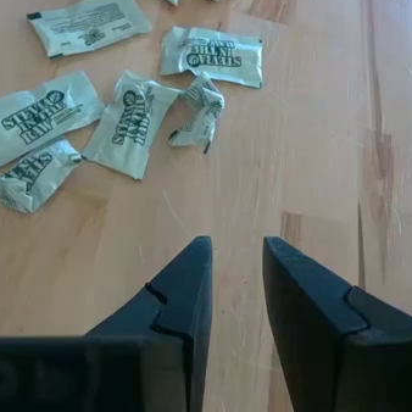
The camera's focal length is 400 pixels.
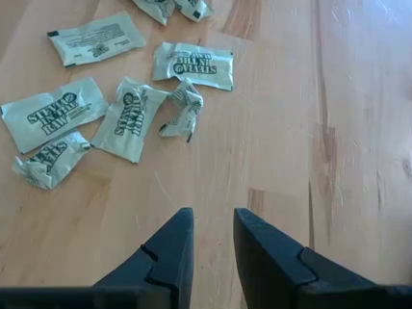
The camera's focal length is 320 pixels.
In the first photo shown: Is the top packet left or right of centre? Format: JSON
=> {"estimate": "left"}
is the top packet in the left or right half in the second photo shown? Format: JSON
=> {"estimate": "left"}
